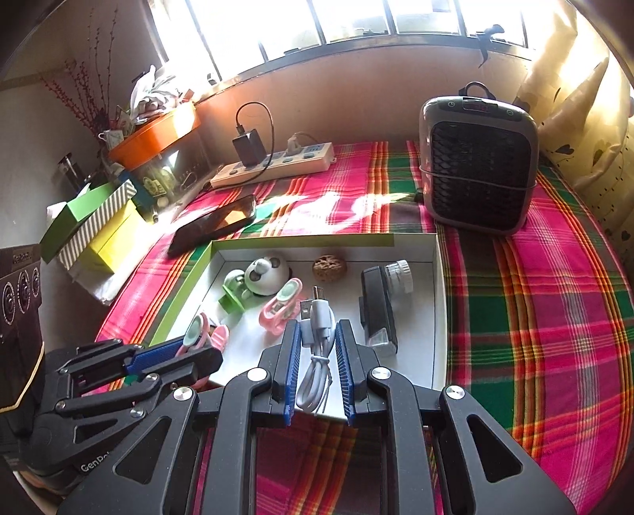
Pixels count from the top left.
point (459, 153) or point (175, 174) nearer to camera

point (459, 153)

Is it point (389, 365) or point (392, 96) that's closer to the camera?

point (389, 365)

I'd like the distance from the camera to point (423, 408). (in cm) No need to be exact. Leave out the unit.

6

